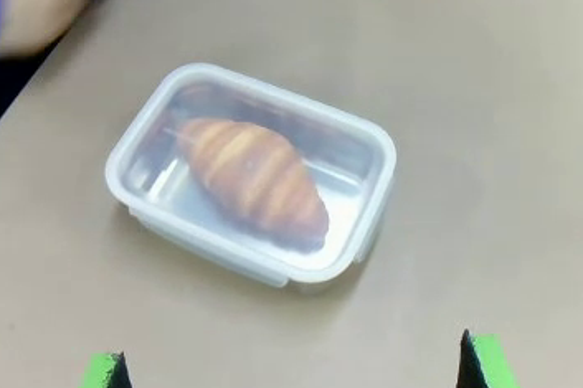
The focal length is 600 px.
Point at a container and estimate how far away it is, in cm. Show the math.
Position in the image: (346, 154)
Endpoints: (127, 130), (377, 225)
Size in the image = √((377 - 127)² + (225 - 130)²) = 267 px
True size ≈ 19.4 cm
Distance = focal length × true size / size in the image = 600 × 19.4 / 267 = 43.6 cm
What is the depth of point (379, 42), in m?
0.551
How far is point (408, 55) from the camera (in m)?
0.542
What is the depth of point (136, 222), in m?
0.466
